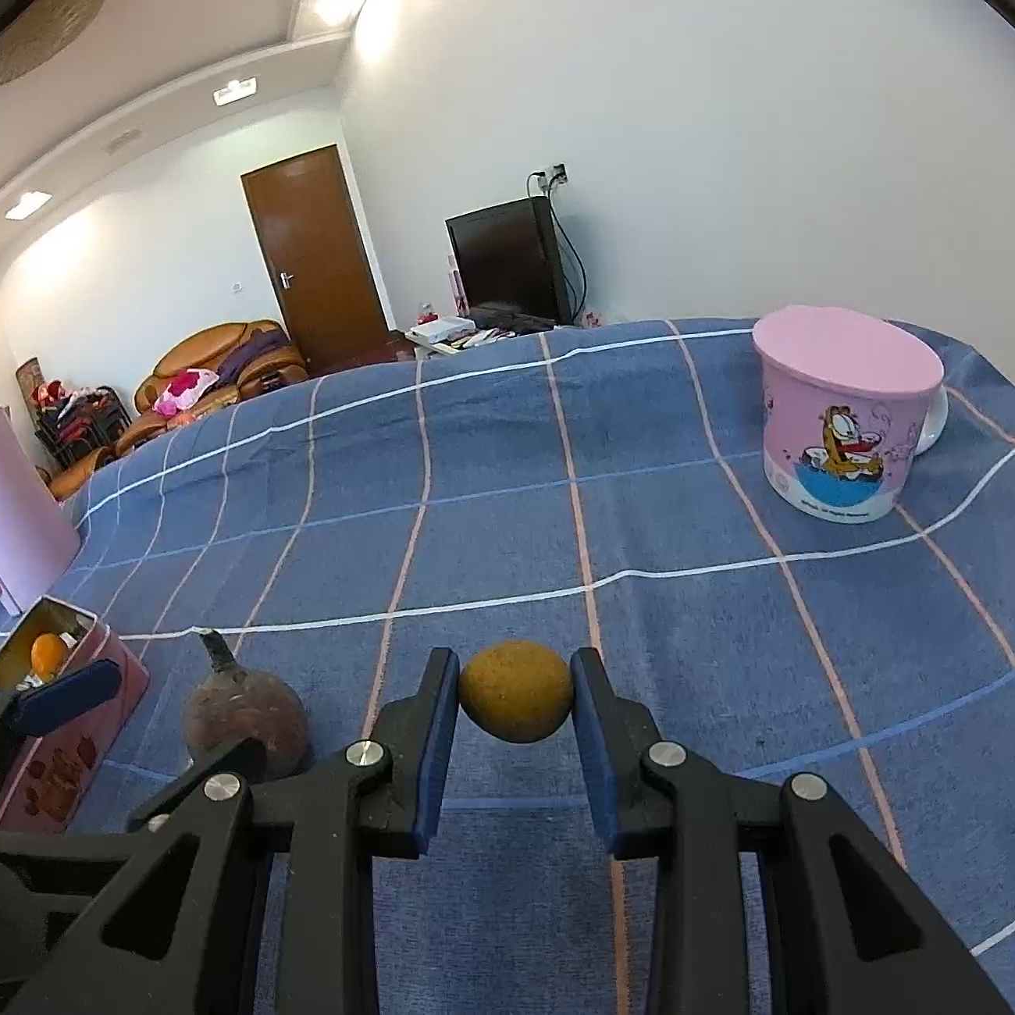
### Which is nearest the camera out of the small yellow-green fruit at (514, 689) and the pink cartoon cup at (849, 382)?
small yellow-green fruit

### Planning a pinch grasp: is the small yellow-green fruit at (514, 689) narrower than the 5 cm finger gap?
yes

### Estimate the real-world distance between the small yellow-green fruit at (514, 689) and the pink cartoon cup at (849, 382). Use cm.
17.7

